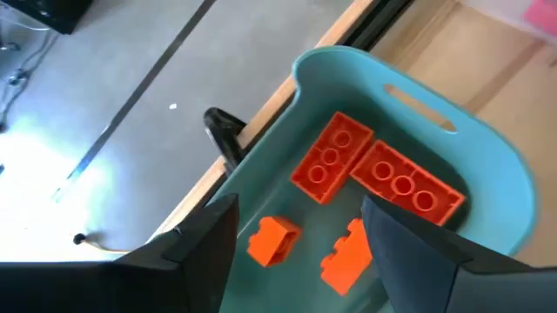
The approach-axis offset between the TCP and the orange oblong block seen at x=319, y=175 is four inches.
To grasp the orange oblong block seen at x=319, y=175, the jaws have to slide right.
